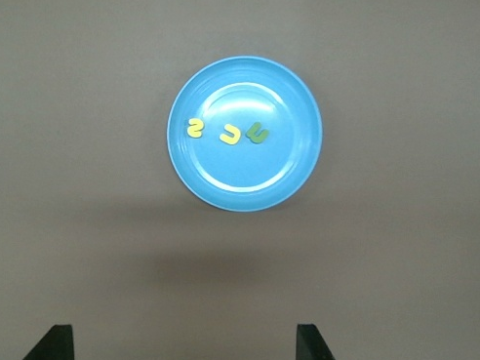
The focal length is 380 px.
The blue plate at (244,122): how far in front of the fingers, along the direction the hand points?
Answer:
34.4 centimeters.
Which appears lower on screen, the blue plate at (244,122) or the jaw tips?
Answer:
The jaw tips.
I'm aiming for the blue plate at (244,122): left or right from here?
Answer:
Right.
